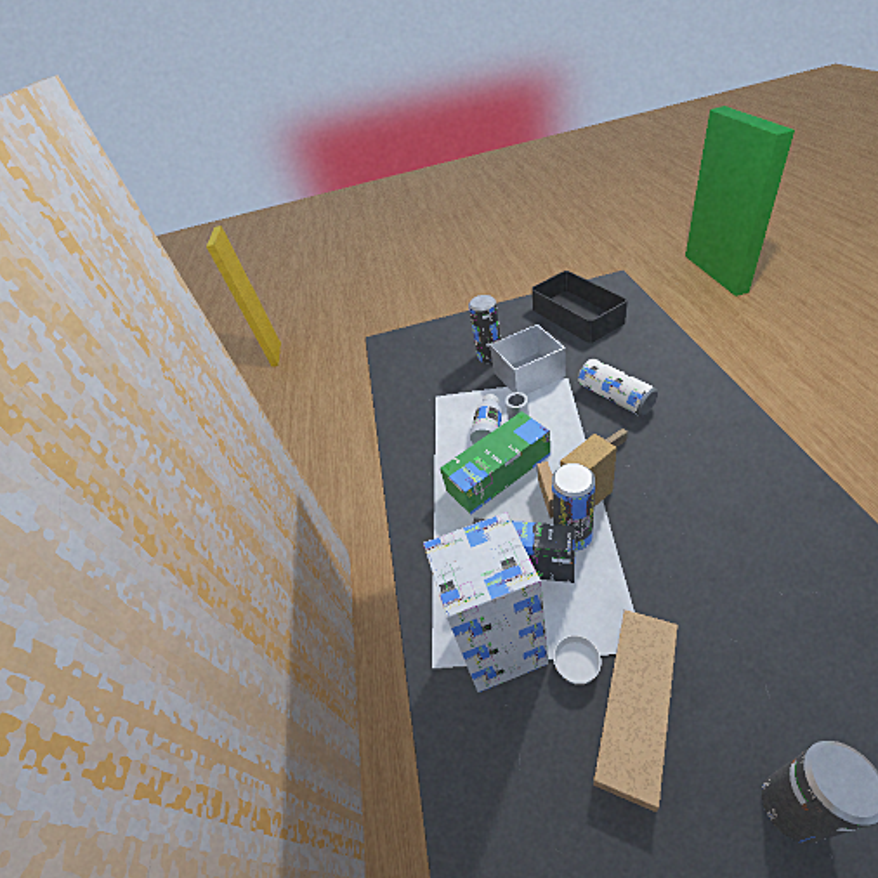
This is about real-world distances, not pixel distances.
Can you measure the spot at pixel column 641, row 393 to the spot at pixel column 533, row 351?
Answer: 25.8 centimetres
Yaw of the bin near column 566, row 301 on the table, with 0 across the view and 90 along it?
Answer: 59 deg
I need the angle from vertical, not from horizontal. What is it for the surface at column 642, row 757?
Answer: 90 deg
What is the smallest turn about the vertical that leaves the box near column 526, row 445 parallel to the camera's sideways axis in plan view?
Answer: 36 deg
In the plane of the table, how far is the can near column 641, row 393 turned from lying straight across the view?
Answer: 52 deg
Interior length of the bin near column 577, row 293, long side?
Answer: 18.5 centimetres
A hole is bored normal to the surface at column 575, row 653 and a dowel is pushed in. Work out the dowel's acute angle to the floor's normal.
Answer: 1 deg
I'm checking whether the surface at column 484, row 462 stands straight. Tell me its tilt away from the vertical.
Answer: 89 deg
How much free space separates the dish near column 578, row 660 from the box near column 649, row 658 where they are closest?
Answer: 1.4 centimetres
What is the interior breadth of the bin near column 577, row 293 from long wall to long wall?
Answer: 10.1 centimetres
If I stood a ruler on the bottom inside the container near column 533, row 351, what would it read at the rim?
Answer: 6.7 centimetres
